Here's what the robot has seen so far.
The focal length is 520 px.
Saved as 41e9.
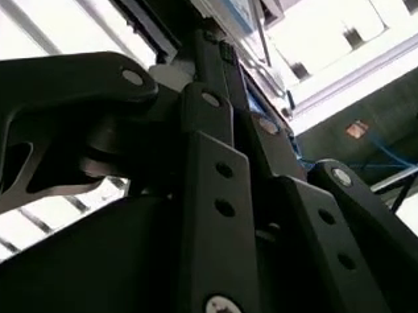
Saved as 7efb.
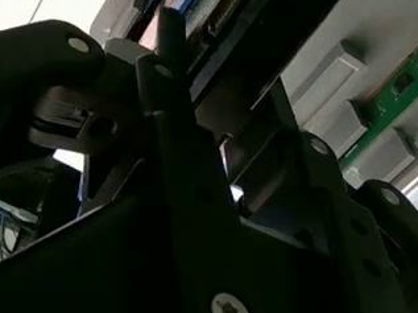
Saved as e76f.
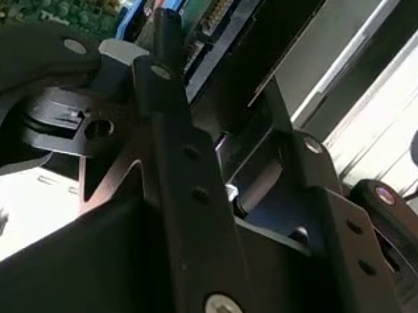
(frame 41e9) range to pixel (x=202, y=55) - 144 mm
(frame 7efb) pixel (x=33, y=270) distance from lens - 69 mm
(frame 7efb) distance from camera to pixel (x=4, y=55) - 94 mm
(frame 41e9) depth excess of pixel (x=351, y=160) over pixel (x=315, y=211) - 1353 mm
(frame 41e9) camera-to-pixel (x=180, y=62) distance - 153 mm
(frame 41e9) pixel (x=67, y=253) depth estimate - 73 mm
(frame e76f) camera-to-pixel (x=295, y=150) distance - 126 mm
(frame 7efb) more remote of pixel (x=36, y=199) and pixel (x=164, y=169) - pixel (x=36, y=199)
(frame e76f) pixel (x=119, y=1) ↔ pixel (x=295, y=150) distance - 349 mm
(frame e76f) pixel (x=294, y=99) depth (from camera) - 356 mm
